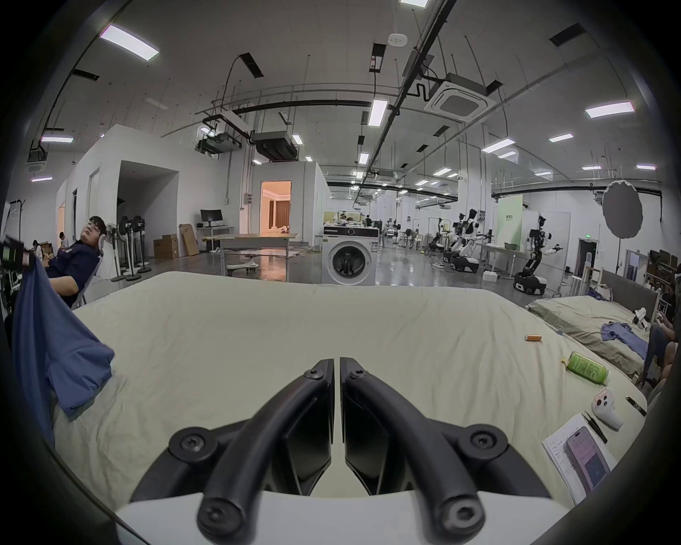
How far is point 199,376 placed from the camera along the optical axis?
30.6 cm

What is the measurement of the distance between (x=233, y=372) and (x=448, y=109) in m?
4.414

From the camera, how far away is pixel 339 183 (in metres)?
7.694

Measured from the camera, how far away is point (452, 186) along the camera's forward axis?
7.391 m

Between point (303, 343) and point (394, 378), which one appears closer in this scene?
point (394, 378)

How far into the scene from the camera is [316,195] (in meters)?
6.767

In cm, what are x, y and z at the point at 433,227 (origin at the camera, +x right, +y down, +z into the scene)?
(381.5, -185.6, 758.8)

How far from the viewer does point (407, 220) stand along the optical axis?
25.374ft

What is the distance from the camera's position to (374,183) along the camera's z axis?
7.808m

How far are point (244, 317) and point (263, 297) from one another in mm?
177

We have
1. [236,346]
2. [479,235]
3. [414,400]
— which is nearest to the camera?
[414,400]

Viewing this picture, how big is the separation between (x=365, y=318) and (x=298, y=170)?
271.75 inches

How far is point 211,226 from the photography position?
16.474 ft

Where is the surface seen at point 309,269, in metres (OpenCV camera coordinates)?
(-0.607, -0.074, 3.937)

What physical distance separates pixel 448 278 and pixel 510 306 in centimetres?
319.5

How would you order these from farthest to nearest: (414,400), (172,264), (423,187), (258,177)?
1. (423,187)
2. (258,177)
3. (172,264)
4. (414,400)

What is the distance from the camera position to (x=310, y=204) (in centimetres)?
652.5

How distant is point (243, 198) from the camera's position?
19.545 feet

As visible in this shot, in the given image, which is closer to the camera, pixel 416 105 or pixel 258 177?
pixel 416 105

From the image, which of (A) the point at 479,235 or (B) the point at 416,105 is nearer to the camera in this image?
(A) the point at 479,235

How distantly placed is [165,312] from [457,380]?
0.862 m

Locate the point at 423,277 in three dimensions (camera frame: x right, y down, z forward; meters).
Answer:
(1.622, 0.080, 3.745)

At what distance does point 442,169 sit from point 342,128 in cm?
439.6
